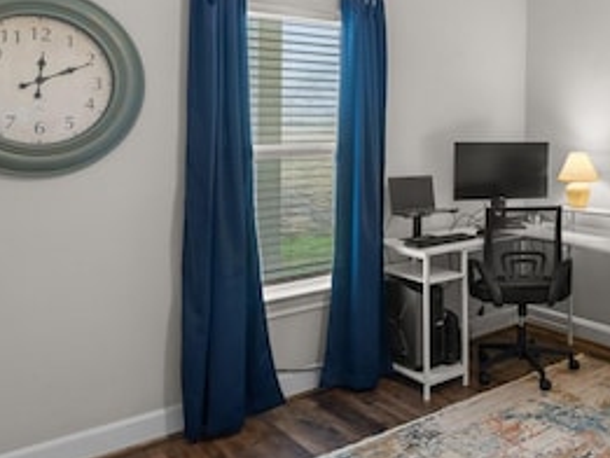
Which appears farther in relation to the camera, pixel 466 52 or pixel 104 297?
pixel 466 52

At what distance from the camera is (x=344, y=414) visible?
3418 millimetres

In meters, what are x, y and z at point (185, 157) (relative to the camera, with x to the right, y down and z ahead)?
(-0.50, -0.34, 3.23)

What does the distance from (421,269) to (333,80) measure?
1143mm

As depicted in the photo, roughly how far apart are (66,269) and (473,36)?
2556 mm

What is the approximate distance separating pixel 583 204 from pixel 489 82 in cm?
100

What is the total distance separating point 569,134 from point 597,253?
2.58 ft

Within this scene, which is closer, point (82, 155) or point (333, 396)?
point (82, 155)

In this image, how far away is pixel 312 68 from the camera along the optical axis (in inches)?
140

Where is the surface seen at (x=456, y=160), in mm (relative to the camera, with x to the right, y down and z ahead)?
(883, -396, 3757)

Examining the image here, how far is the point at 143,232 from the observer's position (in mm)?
3223

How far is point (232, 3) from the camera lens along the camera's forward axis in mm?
3151

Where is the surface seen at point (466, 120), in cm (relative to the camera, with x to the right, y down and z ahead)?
(102, -68, 404)

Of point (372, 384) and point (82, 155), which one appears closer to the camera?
point (82, 155)

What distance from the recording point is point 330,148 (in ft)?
12.0

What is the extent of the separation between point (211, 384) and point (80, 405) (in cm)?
50

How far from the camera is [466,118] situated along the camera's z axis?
4.04 metres

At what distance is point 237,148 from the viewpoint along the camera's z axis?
3235 millimetres

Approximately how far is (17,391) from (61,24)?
1454 mm

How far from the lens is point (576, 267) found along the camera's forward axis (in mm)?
4077

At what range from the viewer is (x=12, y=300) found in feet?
9.96
